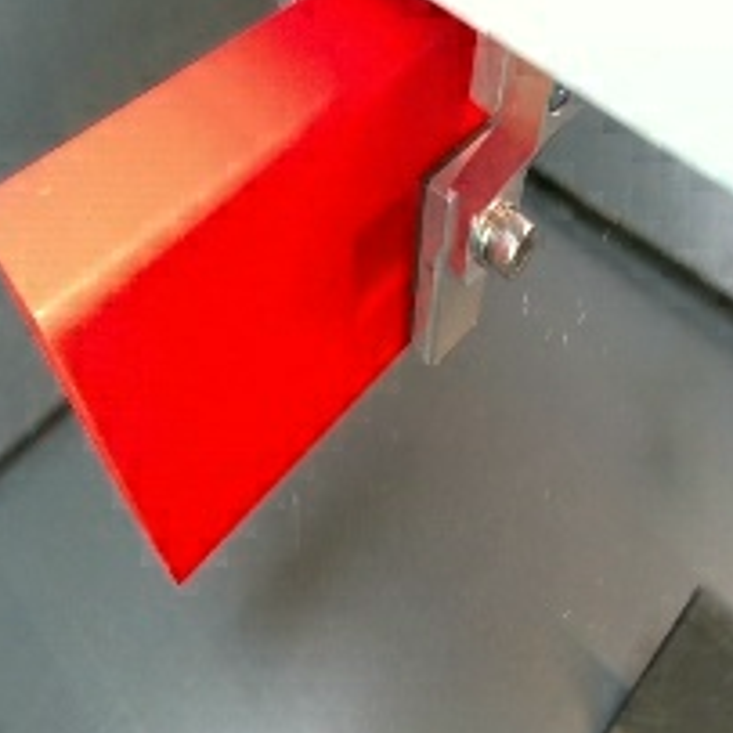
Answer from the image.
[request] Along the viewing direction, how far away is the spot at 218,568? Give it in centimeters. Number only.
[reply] 19.9
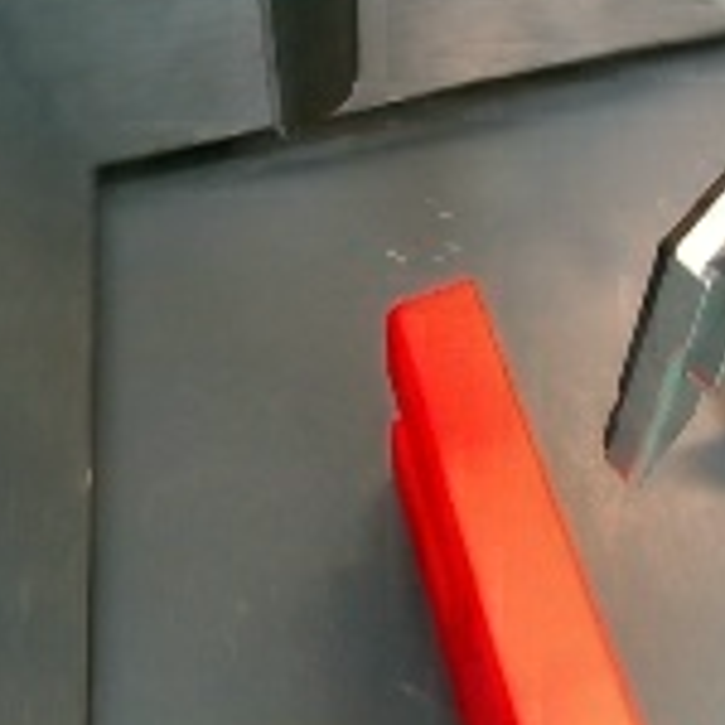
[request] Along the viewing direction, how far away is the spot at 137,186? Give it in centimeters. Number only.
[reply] 30.6
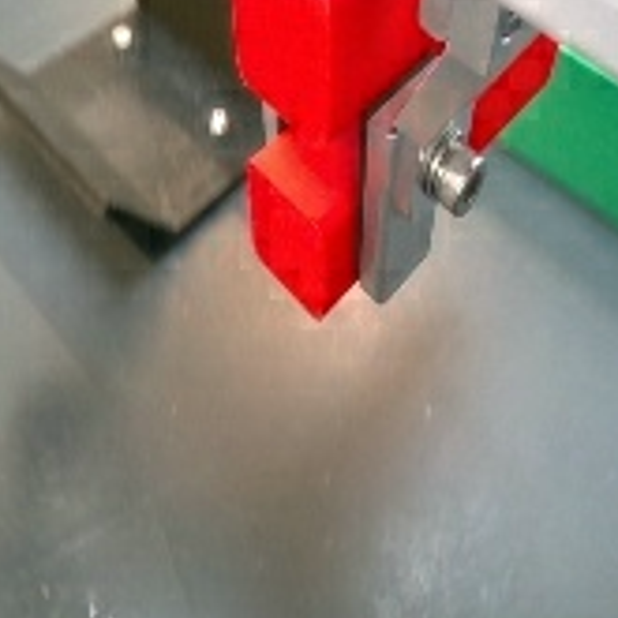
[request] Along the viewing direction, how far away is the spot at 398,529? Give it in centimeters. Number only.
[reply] 19.7
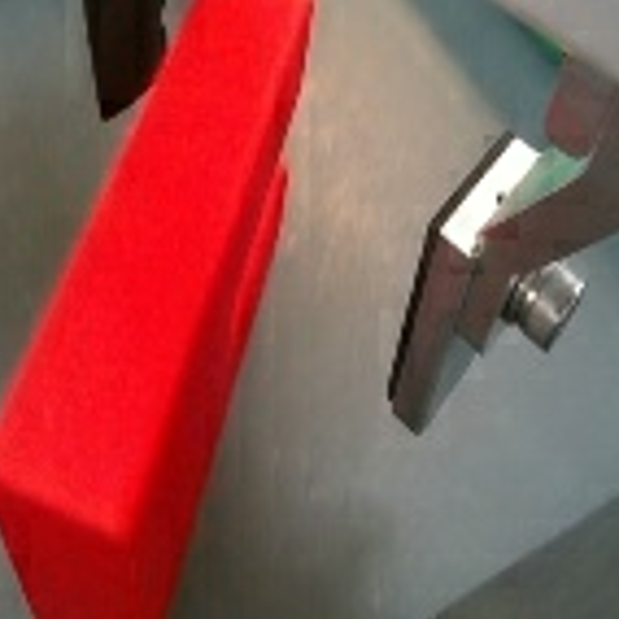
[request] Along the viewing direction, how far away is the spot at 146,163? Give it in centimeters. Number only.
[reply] 12.0
